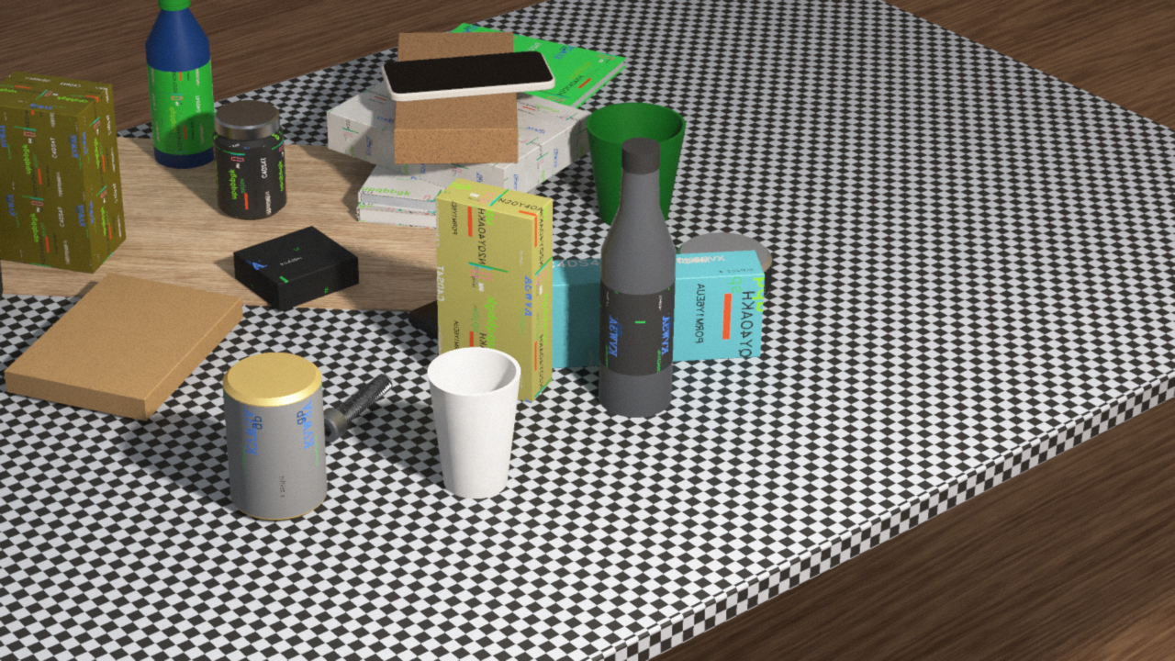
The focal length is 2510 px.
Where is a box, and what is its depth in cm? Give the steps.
Location: (296, 268)
Edges: (245, 285), (347, 250)
Size in pixels = √((347 - 245)² + (285 - 250)²) = 108 px
Actual size ≈ 9.4 cm
Distance from the camera = focal length · actual size / size in pixels = 2510 · 9.4 / 108 = 218.5 cm
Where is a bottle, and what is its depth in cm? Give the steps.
Location: (637, 292)
Edges: (601, 277), (675, 278)
Size in pixels = √((675 - 601)² + (278 - 277)²) = 74 px
Actual size ≈ 5.9 cm
Distance from the camera = focal length · actual size / size in pixels = 2510 · 5.9 / 74 = 200.1 cm
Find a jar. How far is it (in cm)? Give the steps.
Location: (249, 160)
Edges: (245, 100), (252, 219)
Size in pixels = √((252 - 245)² + (219 - 100)²) = 119 px
Actual size ≈ 10.9 cm
Distance from the camera = focal length · actual size / size in pixels = 2510 · 10.9 / 119 = 229.9 cm
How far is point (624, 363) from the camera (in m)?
2.017
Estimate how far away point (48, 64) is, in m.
4.354
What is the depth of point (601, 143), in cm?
227.2
